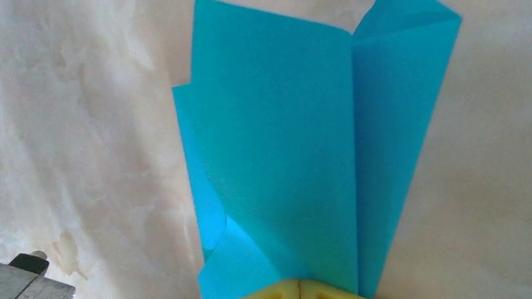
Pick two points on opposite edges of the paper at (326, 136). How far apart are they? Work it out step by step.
Actual size ≈ 5.8 cm
Endpoints: (312, 22), (345, 289)
Size in pixels = sqrt((345 - 312)^2 + (289 - 22)^2) = 269 px
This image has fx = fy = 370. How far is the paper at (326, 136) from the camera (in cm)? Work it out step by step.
Depth = focal length * actual size / size in pixels = 370 * 5.8 / 269 = 8.0 cm
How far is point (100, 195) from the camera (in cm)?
16.2
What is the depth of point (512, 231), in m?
0.06
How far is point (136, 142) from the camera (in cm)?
13.3
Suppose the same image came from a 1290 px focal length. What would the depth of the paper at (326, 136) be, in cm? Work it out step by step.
Depth = focal length * actual size / size in pixels = 1290 * 5.8 / 269 = 27.8 cm
